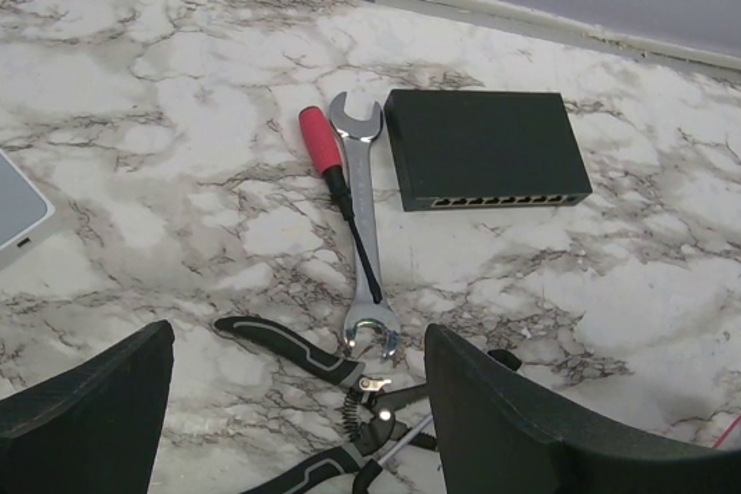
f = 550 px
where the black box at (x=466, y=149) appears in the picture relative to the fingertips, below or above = above
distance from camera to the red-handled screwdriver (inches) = 16.8
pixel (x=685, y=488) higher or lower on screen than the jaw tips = lower
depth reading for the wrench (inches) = 17.4
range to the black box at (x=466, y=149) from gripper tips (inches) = 13.1
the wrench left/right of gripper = right
